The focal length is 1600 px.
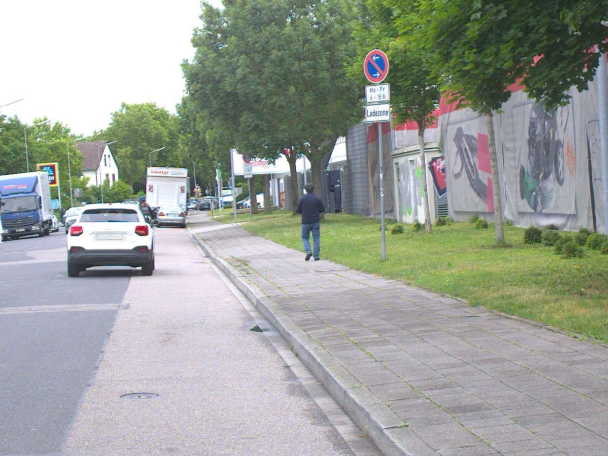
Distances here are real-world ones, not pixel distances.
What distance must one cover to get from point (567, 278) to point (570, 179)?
15.9m

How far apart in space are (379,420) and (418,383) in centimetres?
144

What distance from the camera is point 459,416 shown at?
9.92 metres

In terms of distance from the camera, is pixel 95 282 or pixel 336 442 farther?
pixel 95 282

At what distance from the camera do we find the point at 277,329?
60.7 ft

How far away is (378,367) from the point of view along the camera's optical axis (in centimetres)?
1299

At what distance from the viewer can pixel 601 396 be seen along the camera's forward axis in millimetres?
10205

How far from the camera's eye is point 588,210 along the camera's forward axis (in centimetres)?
3371

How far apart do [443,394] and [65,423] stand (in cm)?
259

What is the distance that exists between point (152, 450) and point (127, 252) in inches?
901

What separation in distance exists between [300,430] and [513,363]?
2.32m

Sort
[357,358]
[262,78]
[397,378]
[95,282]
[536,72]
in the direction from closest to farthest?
[397,378], [357,358], [536,72], [95,282], [262,78]

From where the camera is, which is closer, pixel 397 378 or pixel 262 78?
pixel 397 378

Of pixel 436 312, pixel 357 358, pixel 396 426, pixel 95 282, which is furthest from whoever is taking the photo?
pixel 95 282

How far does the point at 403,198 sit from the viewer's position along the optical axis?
6270 cm

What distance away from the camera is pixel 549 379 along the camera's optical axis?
11.3 meters

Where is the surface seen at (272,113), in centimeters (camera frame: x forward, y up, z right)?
(6048, 431, -119)

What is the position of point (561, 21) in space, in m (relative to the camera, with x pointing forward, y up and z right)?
(17.19, 2.19, 2.76)

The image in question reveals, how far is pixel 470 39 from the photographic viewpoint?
18.5 metres

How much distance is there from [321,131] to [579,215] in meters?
25.6

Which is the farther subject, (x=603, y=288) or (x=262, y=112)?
(x=262, y=112)

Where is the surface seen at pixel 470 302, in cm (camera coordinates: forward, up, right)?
(1852, -86, 192)

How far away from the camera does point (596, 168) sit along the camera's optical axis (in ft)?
109
